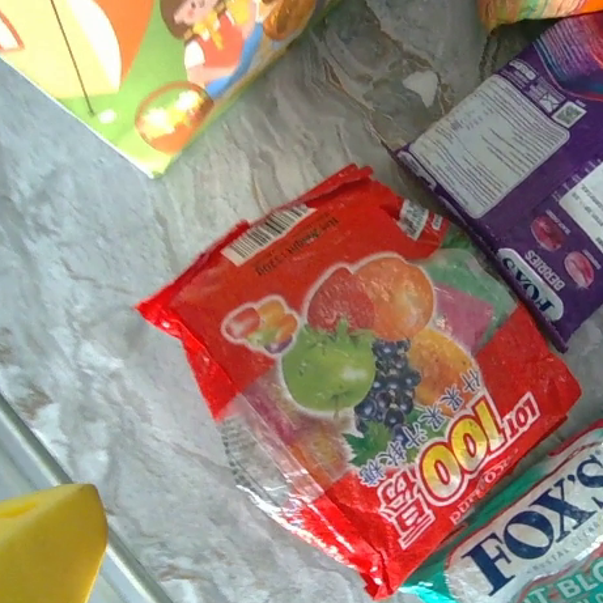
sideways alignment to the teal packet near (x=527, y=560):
Right by 7 cm
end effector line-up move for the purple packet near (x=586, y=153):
Right by 11 cm, then up by 4 cm
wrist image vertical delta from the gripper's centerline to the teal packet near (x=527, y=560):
Down by 11 cm
